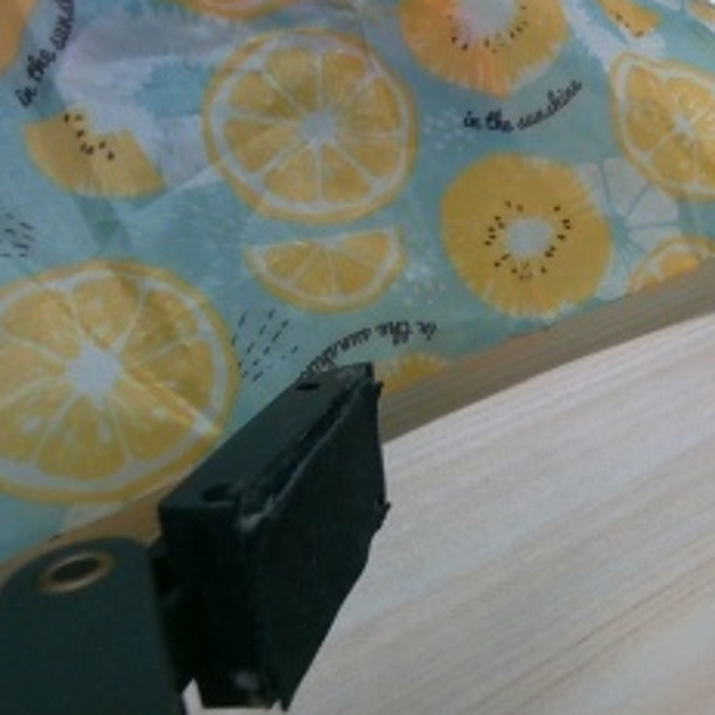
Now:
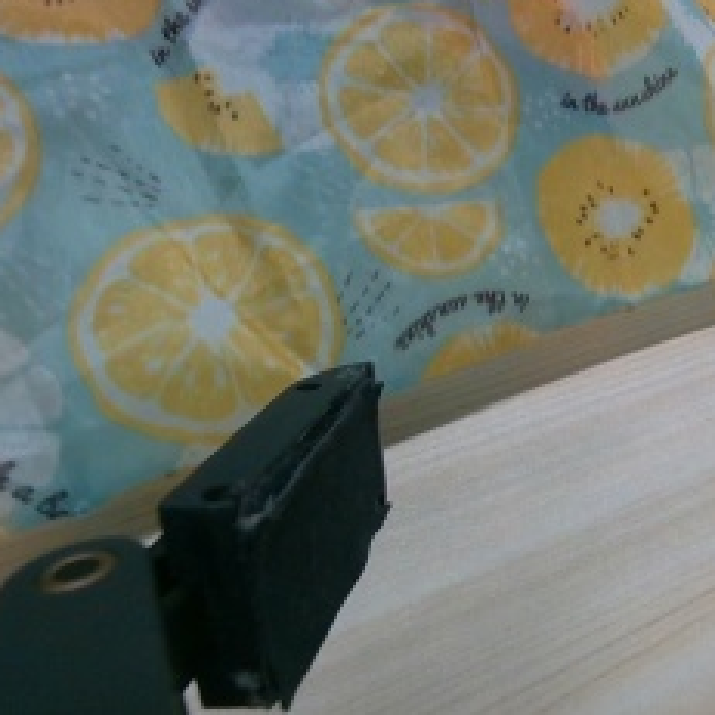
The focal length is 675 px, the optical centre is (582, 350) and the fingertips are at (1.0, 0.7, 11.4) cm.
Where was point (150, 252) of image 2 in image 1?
[23, 304]
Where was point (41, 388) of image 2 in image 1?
out of view
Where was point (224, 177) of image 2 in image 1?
[102, 221]
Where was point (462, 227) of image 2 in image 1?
[362, 257]
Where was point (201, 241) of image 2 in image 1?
[80, 289]
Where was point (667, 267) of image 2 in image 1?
[582, 284]
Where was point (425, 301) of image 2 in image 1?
[325, 337]
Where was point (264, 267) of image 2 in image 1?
[150, 313]
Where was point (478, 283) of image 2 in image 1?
[381, 314]
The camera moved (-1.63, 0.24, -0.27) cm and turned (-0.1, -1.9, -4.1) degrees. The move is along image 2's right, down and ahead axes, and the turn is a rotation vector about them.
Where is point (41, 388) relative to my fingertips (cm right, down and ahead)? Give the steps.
Same point in image 1: out of view, so can't triangulate
Depth ≈ 14.7 cm
Right of the camera = (x - centre x) × depth / focal length = (41 - 582) × 14.7 / 675 = -11.8 cm
Down from the camera = (y - centre y) × depth / focal length = (388 - 350) × 14.7 / 675 = 0.8 cm
From the fingertips = (right, down, depth) - fingertips = (-11.8, 0.8, 14.7) - (1.0, 0.7, 11.4) = (-12.8, 0.1, 3.3) cm
Between the fingers? no
